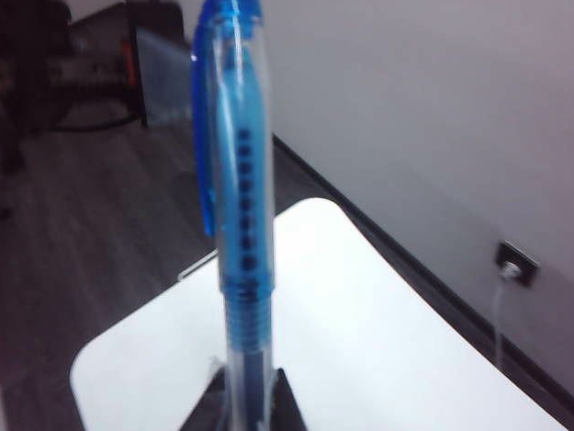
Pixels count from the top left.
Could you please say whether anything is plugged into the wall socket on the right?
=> Yes, a white plug.
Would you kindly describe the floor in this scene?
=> The floor is dark, with a wood-like look.
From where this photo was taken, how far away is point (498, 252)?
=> 91.5 centimeters
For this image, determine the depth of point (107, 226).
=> 161.9 centimeters
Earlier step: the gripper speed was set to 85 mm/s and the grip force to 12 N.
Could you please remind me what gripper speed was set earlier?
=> 85 mm/s
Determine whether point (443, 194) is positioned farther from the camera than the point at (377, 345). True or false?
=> True
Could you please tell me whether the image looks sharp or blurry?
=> The image looks soft and somewhat blurry overall.
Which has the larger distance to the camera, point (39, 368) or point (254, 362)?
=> Point (39, 368)
